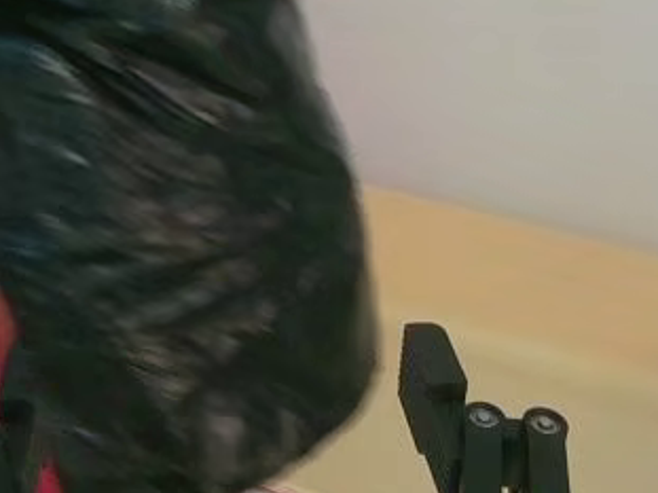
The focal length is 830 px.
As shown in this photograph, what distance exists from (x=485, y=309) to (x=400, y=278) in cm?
5.1

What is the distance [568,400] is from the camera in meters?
0.474

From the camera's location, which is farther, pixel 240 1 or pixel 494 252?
pixel 494 252

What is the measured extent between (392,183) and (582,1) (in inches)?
6.09

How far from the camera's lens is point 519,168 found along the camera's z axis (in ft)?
1.725

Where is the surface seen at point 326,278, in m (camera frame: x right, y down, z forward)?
(-0.001, 0.004, 0.122)

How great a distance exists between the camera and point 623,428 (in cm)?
46.6

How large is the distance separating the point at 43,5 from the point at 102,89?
1.3 cm

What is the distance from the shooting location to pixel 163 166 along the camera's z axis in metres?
0.105

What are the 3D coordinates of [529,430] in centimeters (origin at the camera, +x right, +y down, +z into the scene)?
(3.4, 3.2, 15.4)

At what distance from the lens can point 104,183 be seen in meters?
0.103

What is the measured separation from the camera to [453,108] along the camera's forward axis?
0.520 meters

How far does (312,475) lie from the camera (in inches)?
15.62

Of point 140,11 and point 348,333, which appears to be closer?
point 140,11

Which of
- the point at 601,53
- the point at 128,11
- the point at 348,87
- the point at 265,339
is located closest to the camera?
the point at 128,11

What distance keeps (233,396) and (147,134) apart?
0.127ft

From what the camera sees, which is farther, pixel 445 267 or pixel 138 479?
pixel 445 267

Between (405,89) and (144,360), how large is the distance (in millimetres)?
431

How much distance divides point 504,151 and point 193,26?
0.441 meters

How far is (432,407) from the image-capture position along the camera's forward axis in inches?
6.36

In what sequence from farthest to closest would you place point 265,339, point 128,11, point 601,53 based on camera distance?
1. point 601,53
2. point 265,339
3. point 128,11

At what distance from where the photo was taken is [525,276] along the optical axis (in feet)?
1.620

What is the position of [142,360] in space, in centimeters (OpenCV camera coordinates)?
(-2.5, 1.5, 11.1)
